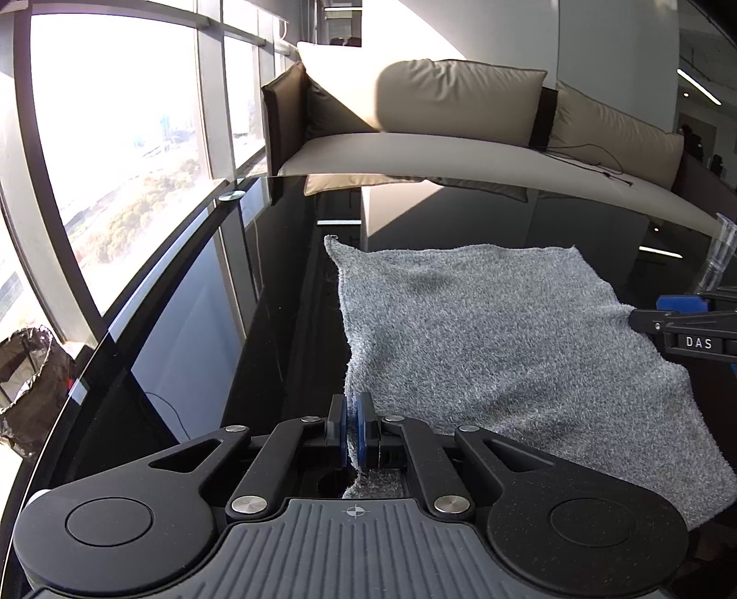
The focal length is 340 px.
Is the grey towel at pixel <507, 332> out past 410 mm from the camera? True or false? false
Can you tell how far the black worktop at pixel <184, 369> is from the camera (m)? 0.210 m.
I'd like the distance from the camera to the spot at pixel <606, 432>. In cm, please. 15.3 cm from the camera.
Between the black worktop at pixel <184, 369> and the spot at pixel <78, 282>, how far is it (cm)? About 83.2 cm, straight-line.
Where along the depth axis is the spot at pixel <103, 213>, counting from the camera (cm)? It's roughly 99.1 cm from the lens.
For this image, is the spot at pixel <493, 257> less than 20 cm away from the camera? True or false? false
